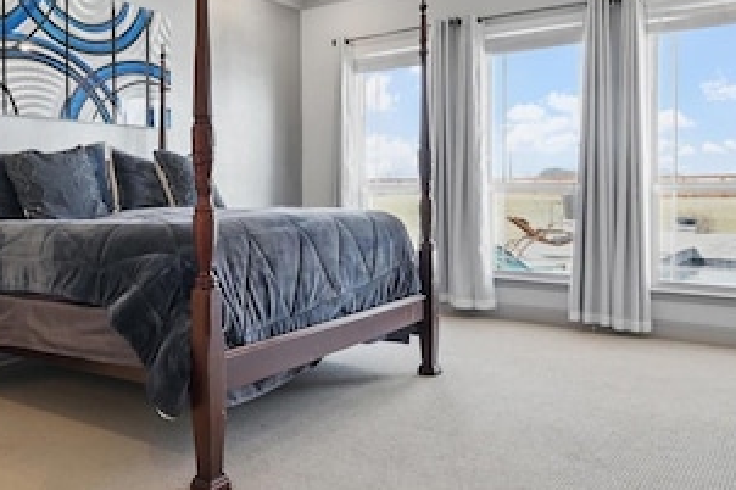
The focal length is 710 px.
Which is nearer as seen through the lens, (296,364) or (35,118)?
(296,364)

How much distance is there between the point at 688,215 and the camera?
5.04 metres

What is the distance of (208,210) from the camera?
7.69ft

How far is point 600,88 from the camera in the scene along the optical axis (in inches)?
197

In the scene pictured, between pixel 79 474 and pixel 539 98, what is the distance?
4.20 m

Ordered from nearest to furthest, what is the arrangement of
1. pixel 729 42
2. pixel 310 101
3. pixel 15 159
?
pixel 15 159 → pixel 729 42 → pixel 310 101

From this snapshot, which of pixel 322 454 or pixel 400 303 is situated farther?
pixel 400 303

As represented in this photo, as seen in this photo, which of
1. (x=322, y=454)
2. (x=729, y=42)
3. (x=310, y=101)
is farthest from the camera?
(x=310, y=101)

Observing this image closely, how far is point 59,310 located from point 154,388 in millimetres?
697

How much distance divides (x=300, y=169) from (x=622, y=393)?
140 inches

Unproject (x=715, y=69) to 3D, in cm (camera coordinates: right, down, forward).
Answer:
(213, -113, 487)

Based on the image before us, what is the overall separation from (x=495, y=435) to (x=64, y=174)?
2463mm

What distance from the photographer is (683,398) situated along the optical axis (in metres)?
3.70

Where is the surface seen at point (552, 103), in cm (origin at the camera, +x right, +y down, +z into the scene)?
(129, -104, 542)

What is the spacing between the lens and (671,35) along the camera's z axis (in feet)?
16.2

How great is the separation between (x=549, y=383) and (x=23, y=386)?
104 inches

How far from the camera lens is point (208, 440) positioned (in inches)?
92.6

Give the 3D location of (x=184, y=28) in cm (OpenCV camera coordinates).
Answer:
(-139, -164, 511)

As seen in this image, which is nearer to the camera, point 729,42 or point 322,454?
point 322,454

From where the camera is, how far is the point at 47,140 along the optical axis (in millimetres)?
4116

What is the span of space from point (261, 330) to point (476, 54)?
3.41 metres

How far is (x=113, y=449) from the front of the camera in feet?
8.82

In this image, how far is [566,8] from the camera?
5.16 metres
